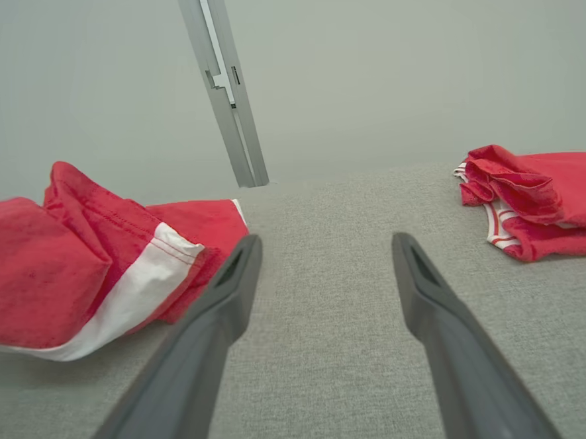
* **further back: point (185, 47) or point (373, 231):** Point (185, 47).
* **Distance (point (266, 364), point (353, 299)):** 7.7 centimetres.
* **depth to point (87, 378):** 23.4 centimetres.
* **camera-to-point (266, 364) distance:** 21.5 centimetres.
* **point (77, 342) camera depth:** 21.1 centimetres.
